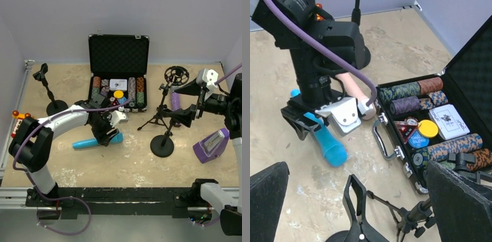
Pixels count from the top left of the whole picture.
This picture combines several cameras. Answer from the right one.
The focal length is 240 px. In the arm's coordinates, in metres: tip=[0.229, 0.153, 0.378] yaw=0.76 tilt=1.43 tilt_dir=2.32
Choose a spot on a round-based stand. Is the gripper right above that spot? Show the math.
Round-based stand: at (360, 229)
Spot straight below the gripper: (349, 211)
Error right in the picture ≈ 0.010 m
Error up in the picture ≈ -0.013 m
Picture right, in the arm's axes = (cos(yaw), sin(yaw)) = (cos(0.76), sin(0.76)) = (0.725, 0.689)
Picture up, in the arm's axes = (-sin(yaw), cos(yaw)) = (-0.689, 0.725)
Move = error right × picture right + error up × picture up = 0.010 × (0.725, 0.689) + (-0.013) × (-0.689, 0.725) = (0.016, -0.003) m
New position = tip + move = (0.229, 0.153) + (0.016, -0.003) = (0.245, 0.150) m
Length of the move = √(0.016² + (-0.003)²) = 0.016 m
Lined up (within 0.02 m)? 0.016 < 0.02, so yes
